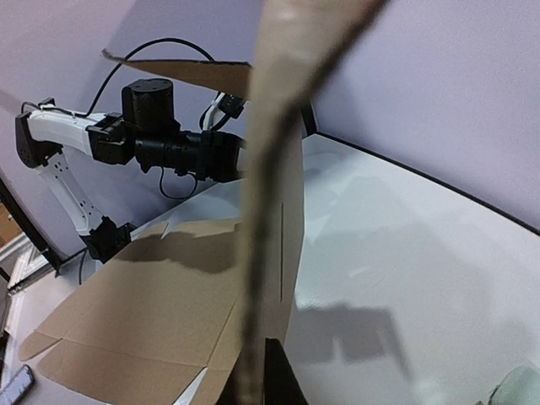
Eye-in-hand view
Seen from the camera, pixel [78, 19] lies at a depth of 552 millimeters.
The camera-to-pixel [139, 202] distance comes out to 845 millimeters.
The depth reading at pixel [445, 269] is 420 millimeters.
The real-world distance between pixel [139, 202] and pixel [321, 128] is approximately 676 millimeters.
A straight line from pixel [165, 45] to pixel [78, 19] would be 269 millimeters long.
